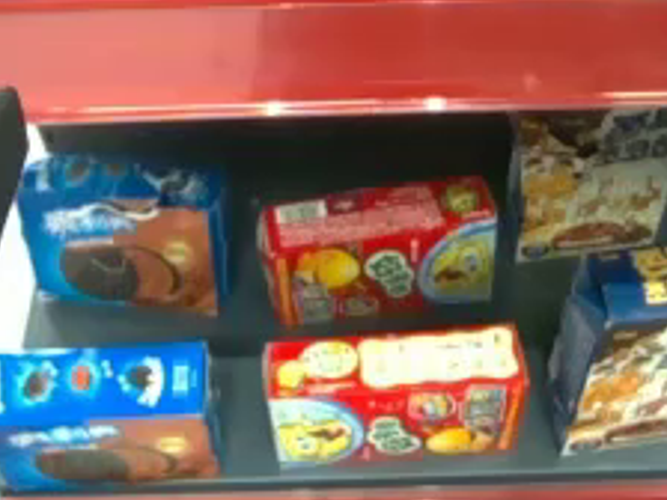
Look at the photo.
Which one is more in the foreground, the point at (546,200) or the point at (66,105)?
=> The point at (66,105)
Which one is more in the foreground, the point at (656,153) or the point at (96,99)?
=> The point at (96,99)
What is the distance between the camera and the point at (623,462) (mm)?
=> 607 mm
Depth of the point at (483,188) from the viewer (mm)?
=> 599 mm
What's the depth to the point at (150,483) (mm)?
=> 598 mm
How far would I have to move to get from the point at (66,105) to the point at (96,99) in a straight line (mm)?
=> 9 mm
